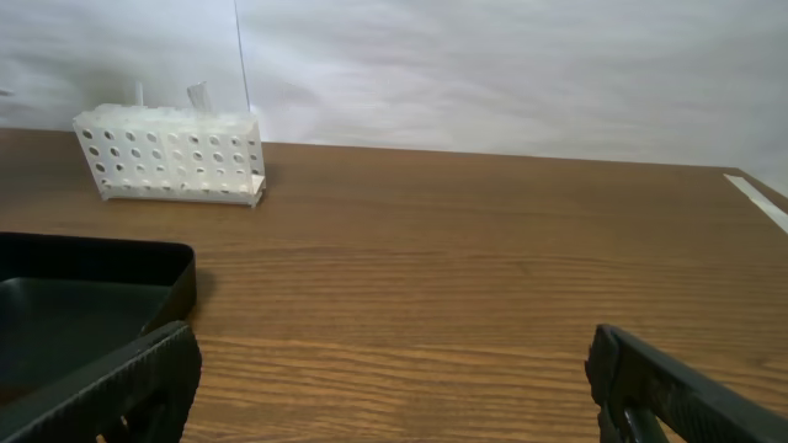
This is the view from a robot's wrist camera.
Between the tray seen at (85,302) and the rack seen at (169,156), the distance is eighteen centimetres.
The real-world width of the rack seen at (169,156) is close to ten centimetres.
The length of the rack seen at (169,156) is about nineteen centimetres.
The tray seen at (85,302) lies at roughly thirty-three centimetres from the camera.
